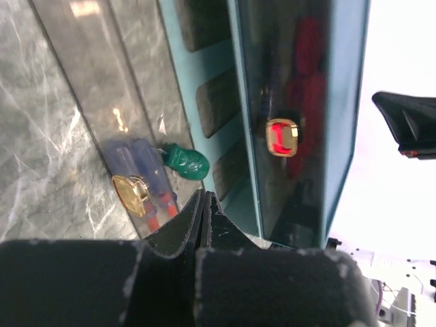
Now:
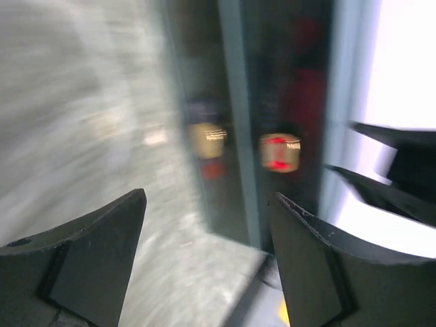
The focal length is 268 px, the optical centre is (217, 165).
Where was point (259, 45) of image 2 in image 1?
[258, 36]
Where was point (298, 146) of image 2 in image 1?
[296, 132]
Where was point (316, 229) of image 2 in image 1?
on the gripper
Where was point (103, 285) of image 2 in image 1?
on the gripper
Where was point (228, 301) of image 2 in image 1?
hidden
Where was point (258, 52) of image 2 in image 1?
[257, 43]
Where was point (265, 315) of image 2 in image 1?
hidden
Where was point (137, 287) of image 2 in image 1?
hidden
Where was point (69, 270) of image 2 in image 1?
on the gripper
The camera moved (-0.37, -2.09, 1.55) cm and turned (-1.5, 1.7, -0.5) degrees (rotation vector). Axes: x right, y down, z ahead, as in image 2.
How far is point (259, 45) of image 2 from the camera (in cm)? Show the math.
Same point in image 1: (258, 36)
Lens distortion: small
With the camera's turn undone = (258, 36) rotated by (1.5, -1.7, 0.5) degrees = (252, 28)
Shift in y = 28 - 45 = -17 px
Pixels from centre = 28 - 165 = -137 px
Depth = (focal length × move down - pixels from centre × move ahead) / shift = (268 × (-2.09) - (-137) × 1.55) / (-17) = (-560.12 - (-212.35)) / (-17) = -347.77 / (-17) = 20.5 cm
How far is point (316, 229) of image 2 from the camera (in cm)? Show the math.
Same point in image 1: it moves with the camera, so can't triangulate
Estimated depth ≈ 9.0 cm
